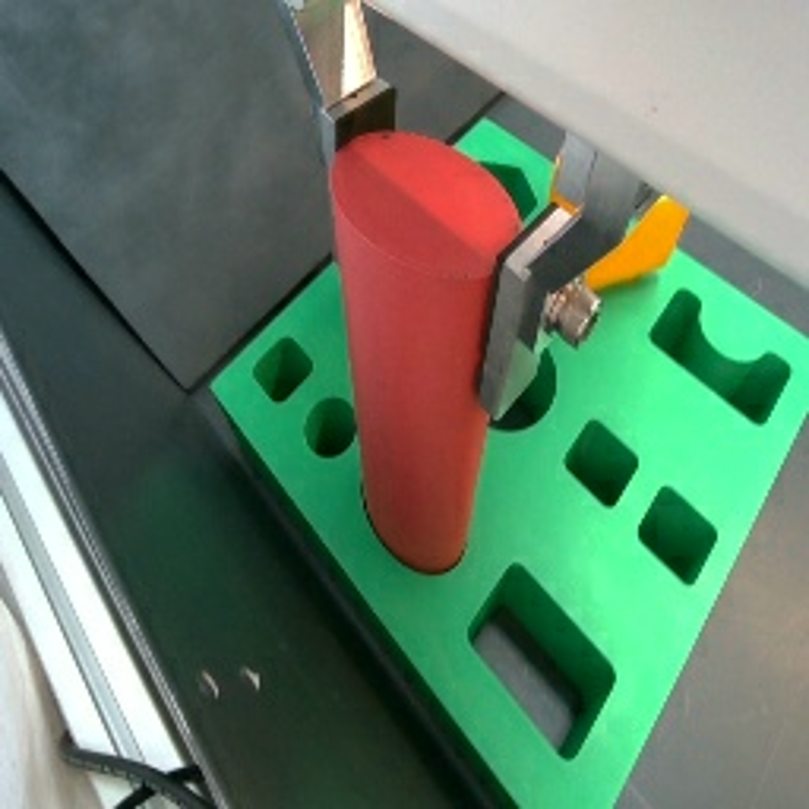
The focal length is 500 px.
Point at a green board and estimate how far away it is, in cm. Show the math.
Location: (620, 500)
Edge pixels: (370, 611), (767, 313)
Apparent size = sqrt((767 - 370)**2 + (611 - 313)**2) = 496 px
Actual size ~ 24.4 cm
Distance from the camera = focal length * actual size / apparent size = 500 * 24.4 / 496 = 24.6 cm
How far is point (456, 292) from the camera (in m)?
0.121
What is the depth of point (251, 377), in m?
0.266
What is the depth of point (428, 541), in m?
0.199
